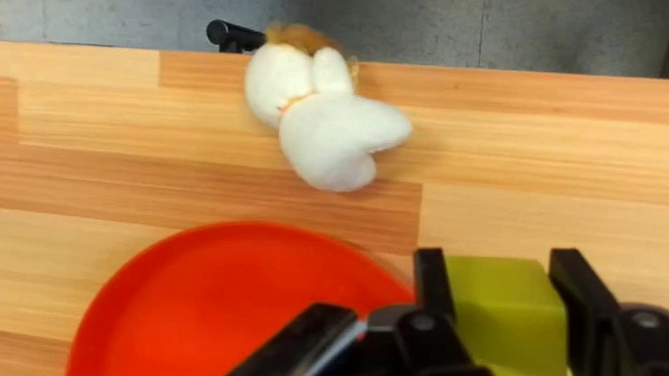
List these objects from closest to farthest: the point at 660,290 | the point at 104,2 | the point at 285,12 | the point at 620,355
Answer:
the point at 620,355 < the point at 660,290 < the point at 285,12 < the point at 104,2

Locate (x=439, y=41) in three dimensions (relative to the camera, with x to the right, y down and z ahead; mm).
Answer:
(135, -187, 836)

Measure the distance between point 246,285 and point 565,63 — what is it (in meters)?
0.626

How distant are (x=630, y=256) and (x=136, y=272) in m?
0.209

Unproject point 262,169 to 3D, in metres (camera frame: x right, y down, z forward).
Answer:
(-0.031, -0.008, 0.286)

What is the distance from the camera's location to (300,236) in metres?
0.273

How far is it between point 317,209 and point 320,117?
0.060m

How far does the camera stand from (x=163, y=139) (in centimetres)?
29.7

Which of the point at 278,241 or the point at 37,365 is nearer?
the point at 278,241

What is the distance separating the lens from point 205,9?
3.035 ft

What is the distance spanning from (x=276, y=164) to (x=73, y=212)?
102 mm

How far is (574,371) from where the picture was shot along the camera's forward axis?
0.478ft

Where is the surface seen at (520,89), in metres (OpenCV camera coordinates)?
(0.073, -0.039, 0.255)

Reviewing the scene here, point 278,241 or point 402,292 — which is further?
point 278,241

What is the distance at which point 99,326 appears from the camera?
0.303m

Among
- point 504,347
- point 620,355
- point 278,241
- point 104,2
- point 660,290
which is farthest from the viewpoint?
point 104,2

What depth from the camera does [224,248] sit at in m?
0.291

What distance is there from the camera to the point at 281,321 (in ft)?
0.955

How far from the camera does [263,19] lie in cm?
90.4

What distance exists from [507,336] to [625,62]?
72.2 cm

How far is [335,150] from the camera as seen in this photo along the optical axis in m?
0.232

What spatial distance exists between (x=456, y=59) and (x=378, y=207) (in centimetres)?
59.8

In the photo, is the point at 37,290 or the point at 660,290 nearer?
the point at 660,290
